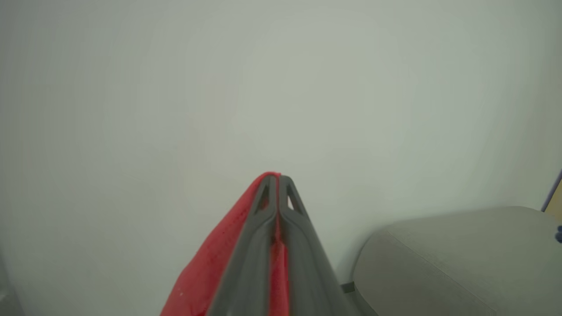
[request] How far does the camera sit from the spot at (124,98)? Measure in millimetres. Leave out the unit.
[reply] 378
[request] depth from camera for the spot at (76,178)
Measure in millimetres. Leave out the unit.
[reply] 383
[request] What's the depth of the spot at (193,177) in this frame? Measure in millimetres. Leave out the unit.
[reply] 460
